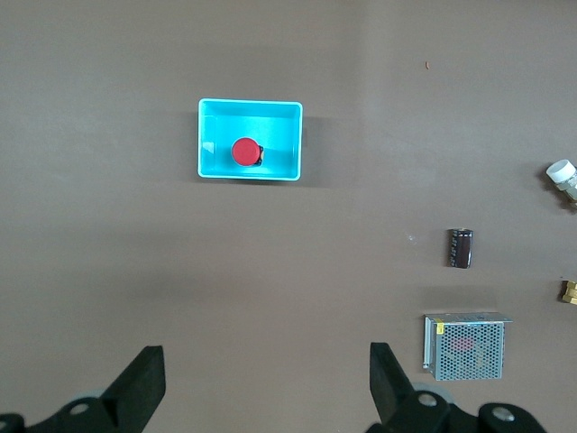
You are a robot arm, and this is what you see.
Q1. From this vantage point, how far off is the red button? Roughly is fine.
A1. 49 cm

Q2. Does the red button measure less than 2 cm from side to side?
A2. no

